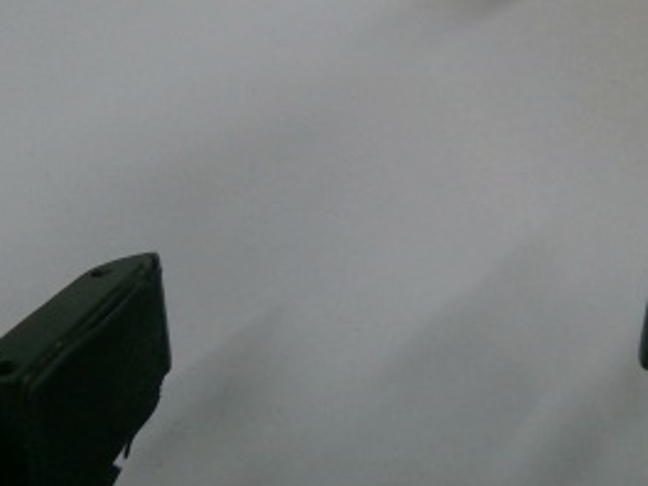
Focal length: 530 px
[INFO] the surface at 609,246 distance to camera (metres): 0.13
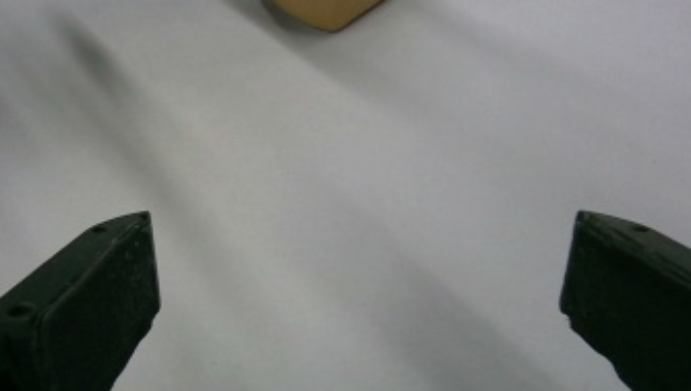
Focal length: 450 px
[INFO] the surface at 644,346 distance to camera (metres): 0.08
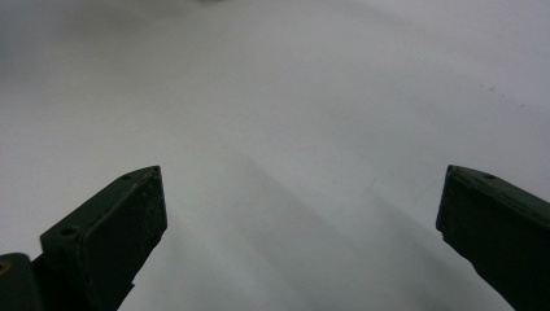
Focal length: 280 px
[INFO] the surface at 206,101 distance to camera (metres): 0.16
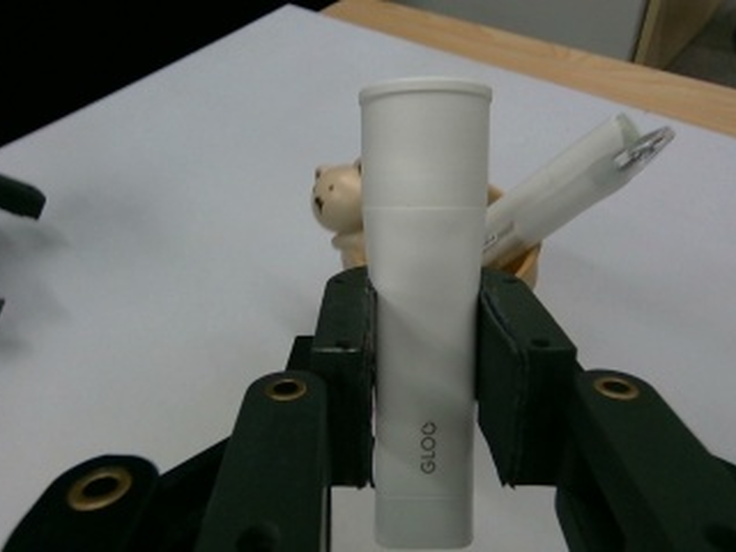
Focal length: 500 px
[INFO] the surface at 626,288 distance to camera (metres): 0.25
